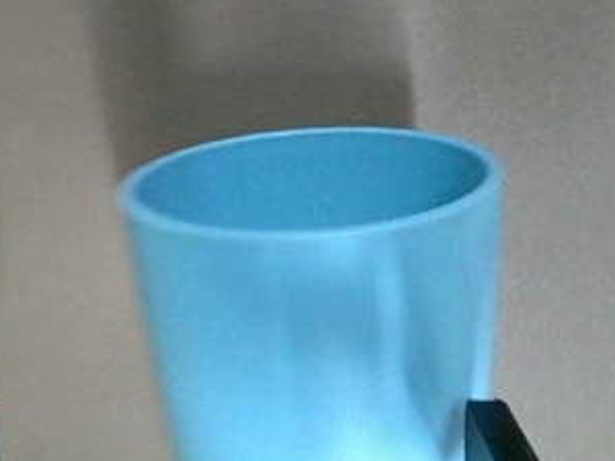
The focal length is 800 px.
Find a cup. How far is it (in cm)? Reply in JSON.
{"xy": [322, 310], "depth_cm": 14.2}
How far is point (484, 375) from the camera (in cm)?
17.4
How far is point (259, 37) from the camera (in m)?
0.20
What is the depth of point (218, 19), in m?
0.20
